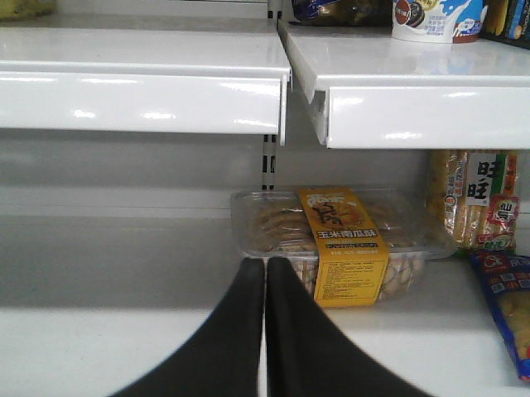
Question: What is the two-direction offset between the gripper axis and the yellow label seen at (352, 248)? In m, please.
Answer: right: 0.093 m, down: 0.142 m

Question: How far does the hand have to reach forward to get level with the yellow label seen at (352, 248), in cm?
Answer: 26.6 cm

